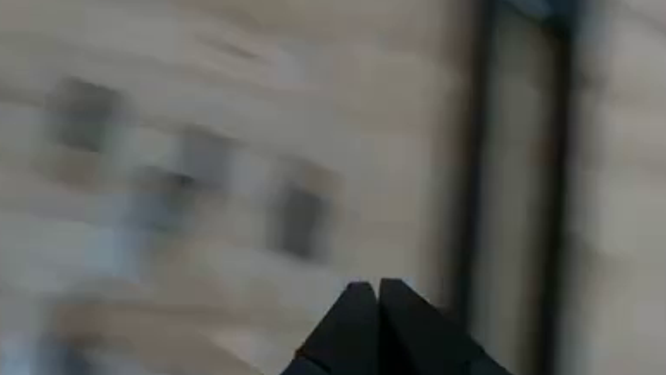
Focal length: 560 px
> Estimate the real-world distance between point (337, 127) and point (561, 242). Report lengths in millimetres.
148 mm.
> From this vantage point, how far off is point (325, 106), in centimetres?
30.3 cm.
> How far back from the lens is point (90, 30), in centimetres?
27.4 cm.
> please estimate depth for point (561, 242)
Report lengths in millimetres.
330 mm.
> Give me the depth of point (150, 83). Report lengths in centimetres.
27.9 cm.
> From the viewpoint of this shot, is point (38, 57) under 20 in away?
Yes.
